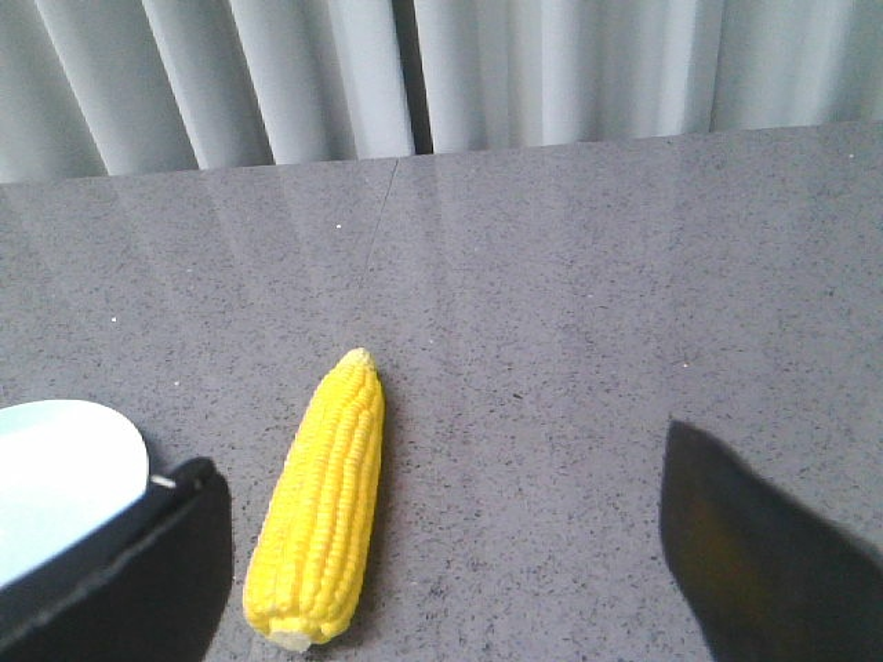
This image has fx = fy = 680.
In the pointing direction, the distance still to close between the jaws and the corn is 167mm.
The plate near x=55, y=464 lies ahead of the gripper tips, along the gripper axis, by 255mm.
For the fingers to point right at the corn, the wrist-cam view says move down.
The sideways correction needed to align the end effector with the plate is 234mm to the left.
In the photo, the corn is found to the left of the gripper.
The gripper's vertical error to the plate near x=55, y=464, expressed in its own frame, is 158mm down.
